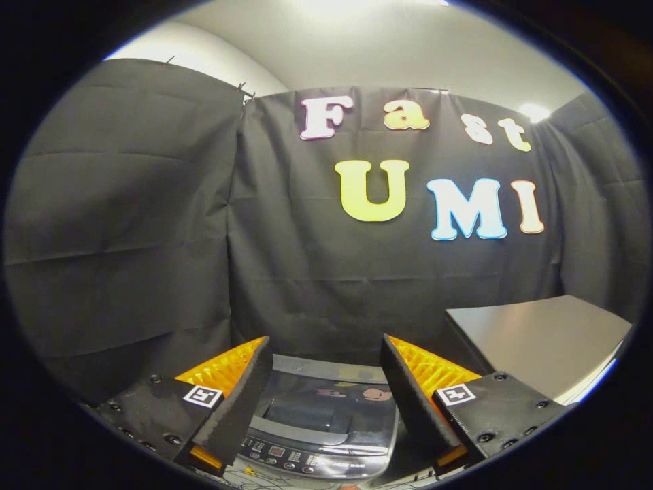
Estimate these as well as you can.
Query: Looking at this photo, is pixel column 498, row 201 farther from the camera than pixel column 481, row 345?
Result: Yes.
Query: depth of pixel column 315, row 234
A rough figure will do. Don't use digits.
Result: Ninety-five centimetres.
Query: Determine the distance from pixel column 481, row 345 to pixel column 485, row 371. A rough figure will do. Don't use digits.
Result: Six centimetres.
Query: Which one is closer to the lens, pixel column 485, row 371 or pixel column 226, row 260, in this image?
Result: Pixel column 485, row 371.
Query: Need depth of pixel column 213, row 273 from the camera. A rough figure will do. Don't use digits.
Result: Eighty-one centimetres.
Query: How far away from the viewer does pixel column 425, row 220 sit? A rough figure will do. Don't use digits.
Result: Eighty-nine centimetres.
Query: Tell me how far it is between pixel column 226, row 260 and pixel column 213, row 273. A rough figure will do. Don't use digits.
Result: Nine centimetres.
